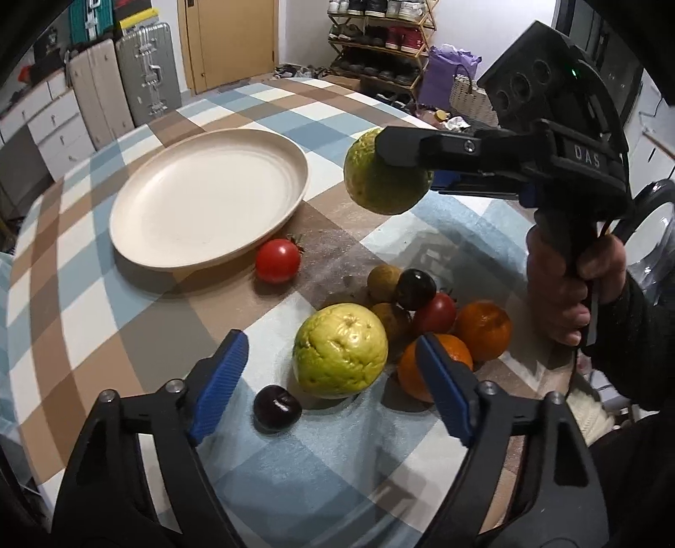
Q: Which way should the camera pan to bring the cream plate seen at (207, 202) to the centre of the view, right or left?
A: left
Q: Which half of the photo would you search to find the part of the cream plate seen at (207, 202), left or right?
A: left
